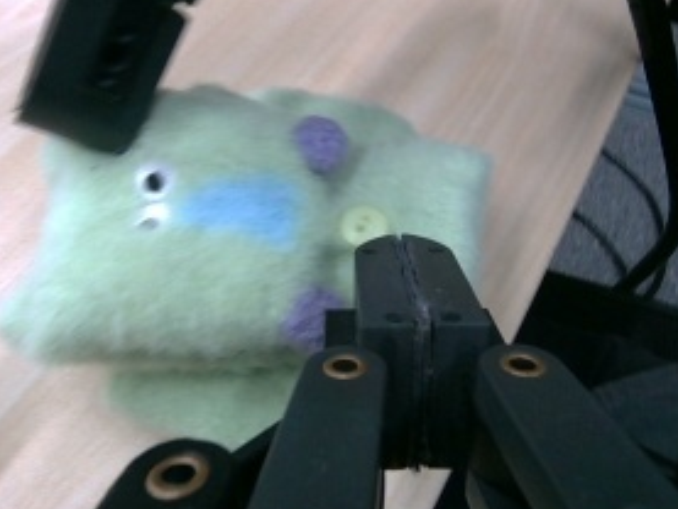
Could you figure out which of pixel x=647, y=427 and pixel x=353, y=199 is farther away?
pixel x=647, y=427

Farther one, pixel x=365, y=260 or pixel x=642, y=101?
pixel x=642, y=101

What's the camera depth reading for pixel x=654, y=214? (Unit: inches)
33.9

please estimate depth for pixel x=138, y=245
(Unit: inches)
4.6

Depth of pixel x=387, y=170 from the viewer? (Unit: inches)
5.7

